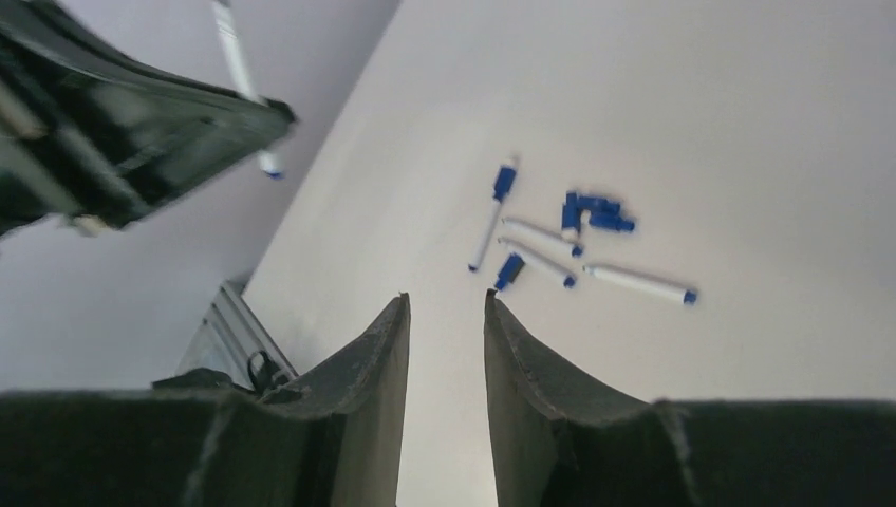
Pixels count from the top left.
Q: Where is the white pen at column 617, row 275 left-right relative to the gripper fingers, and how far? No need to be exact. Tell me briefly.
A: Looks like 13 centimetres right.
Q: Would the white pen at column 617, row 275 remain out ahead of the end effector after it moves 20 centimetres forward?
A: No
